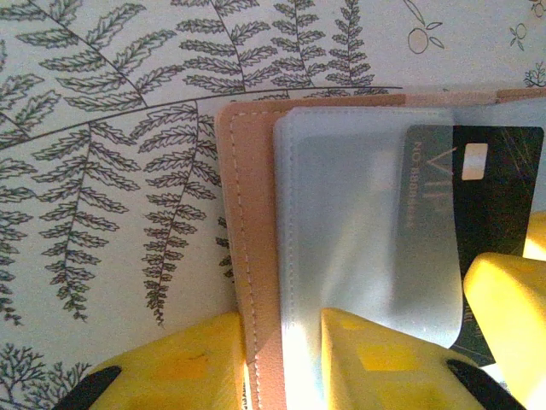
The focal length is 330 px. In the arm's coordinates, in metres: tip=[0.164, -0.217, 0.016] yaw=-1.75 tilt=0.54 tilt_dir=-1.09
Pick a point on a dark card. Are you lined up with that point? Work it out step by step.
Dark card: pixel (503, 196)
Spot straight below the gripper: (282, 327)
Error right in the image: about 0.074 m
Error up in the image: about 0.034 m
Image right, in the arm's axes = (cos(yaw), sin(yaw)) = (cos(-1.75), sin(-1.75)) = (-0.178, -0.984)
Image up, in the arm's axes = (-sin(yaw), cos(yaw)) = (0.984, -0.178)
Move = error right * image right + error up * image up = 0.074 * (-0.178, -0.984) + 0.034 * (0.984, -0.178) = (0.020, -0.079) m
Target = tip + move = (0.164, -0.217) + (0.020, -0.079) = (0.184, -0.296) m
Length of the move = sqrt(0.020^2 + (-0.079)^2) = 0.081 m
Lined up (within 0.02 m)? 0.081 >= 0.02, so no
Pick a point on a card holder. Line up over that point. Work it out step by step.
Card holder: pixel (243, 239)
Spot straight below the gripper: (282, 327)
Error right in the image: about -0.011 m
Error up in the image: about 0.026 m
Image right, in the arm's axes = (cos(yaw), sin(yaw)) = (cos(-1.75), sin(-1.75)) = (-0.178, -0.984)
Image up, in the arm's axes = (-sin(yaw), cos(yaw)) = (0.984, -0.178)
Move = error right * image right + error up * image up = -0.011 * (-0.178, -0.984) + 0.026 * (0.984, -0.178) = (0.028, 0.006) m
Target = tip + move = (0.164, -0.217) + (0.028, 0.006) = (0.192, -0.211) m
Length of the move = sqrt(0.028^2 + 0.006^2) = 0.029 m
Lined up before the move (within 0.02 m)? 0.029 >= 0.02, so no
